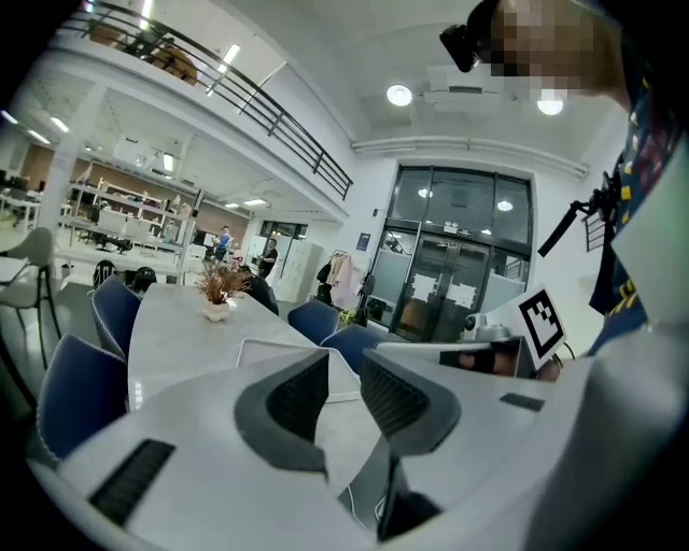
(1) Distance from camera to pixel 384,205 minus distance to pixel 259,140: what is it? Answer in a sentence.
Solution: Relative to pixel 259,140, pixel 384,205 is further back by 6.2 feet.
(2) Distance from camera to pixel 349,205 minus distance to pixel 478,216: what is it? Answer in a sentence.
Solution: Relative to pixel 478,216, pixel 349,205 is further back by 4.7 feet.
(3) What's the depth to pixel 446,145? Answer in a sentence.
Solution: In camera coordinates, pixel 446,145 has a depth of 9.5 feet.
(4) From where this photo was taken, how far away is pixel 478,173? Answer in a sentence.
Solution: Pixel 478,173 lies at roughly 9.7 feet from the camera.
